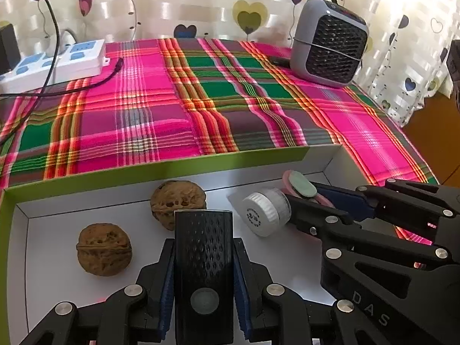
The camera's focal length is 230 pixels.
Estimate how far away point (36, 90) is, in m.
0.216
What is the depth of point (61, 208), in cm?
12.7
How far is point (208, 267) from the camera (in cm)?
10.2
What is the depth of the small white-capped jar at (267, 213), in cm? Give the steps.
Real size ≈ 2.6 cm
Edges: (256, 191), (276, 230)
Apparent size = √((276 − 256)² + (230 − 191)²) = 44 px
Distance = focal length × real size / apparent size = 230 × 2.6 / 44 = 13.6 cm
